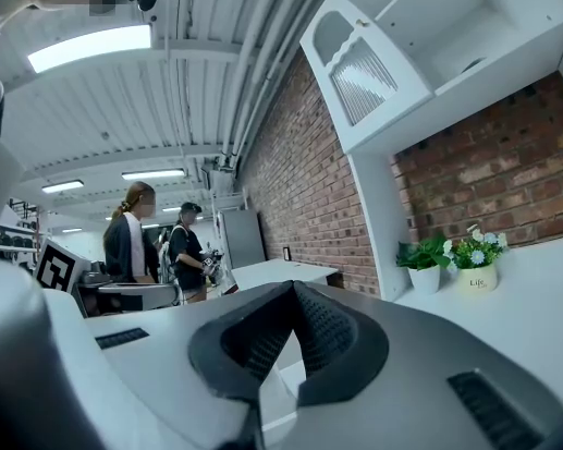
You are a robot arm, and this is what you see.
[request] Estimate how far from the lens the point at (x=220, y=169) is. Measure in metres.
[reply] 3.078m
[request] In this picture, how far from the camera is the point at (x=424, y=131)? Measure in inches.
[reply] 13.9in
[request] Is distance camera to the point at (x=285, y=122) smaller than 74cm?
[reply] no
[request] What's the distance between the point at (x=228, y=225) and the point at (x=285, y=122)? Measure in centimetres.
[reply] 156.1cm
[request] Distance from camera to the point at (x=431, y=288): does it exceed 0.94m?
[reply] no
